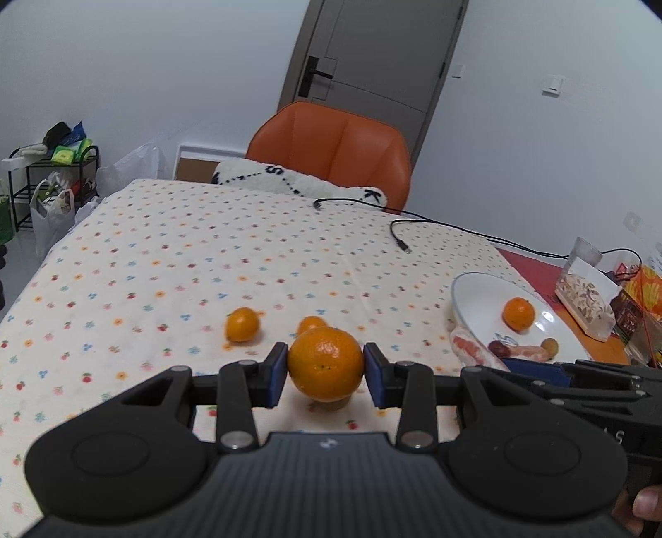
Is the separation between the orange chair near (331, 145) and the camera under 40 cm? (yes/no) No
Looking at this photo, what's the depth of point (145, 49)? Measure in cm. The depth is 105.7 cm.
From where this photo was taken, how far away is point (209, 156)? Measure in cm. Roughly 146.8 cm.
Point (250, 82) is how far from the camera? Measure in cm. I'd estimate 133.9 cm.
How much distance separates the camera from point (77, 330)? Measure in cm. About 17.0 cm from the camera.
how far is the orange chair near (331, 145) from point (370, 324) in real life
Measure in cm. Roughly 73.5 cm.
